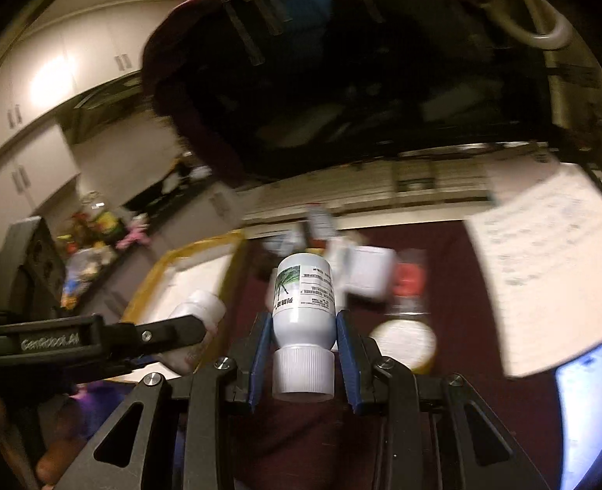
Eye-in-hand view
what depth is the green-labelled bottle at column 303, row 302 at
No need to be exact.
12 cm.
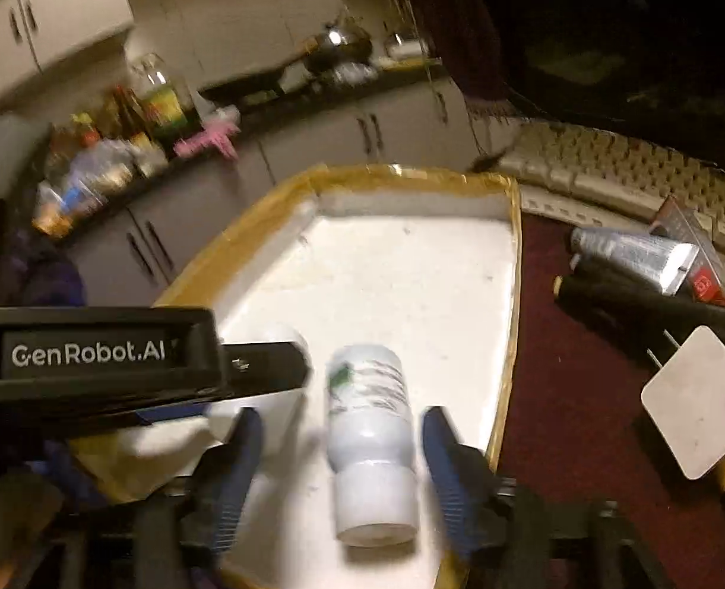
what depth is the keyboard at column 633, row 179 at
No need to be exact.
25 cm.
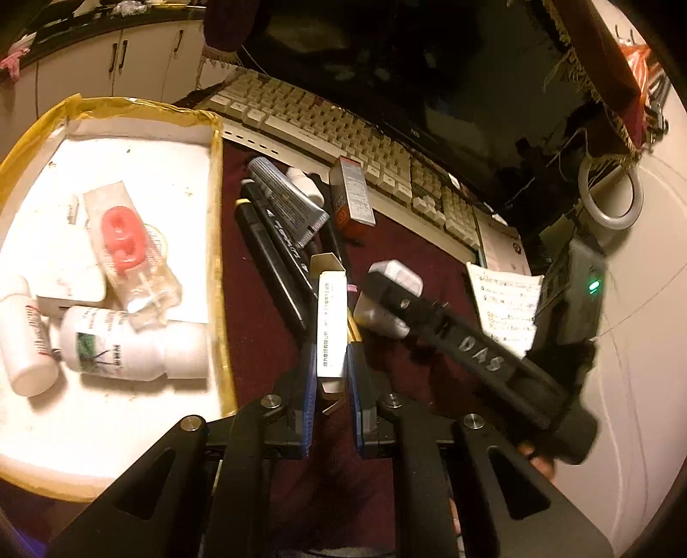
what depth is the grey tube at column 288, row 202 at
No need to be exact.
21 cm.
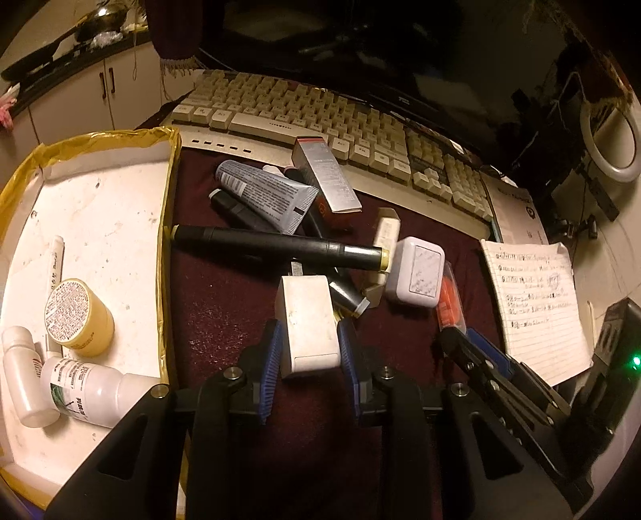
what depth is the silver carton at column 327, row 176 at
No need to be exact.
19 cm.
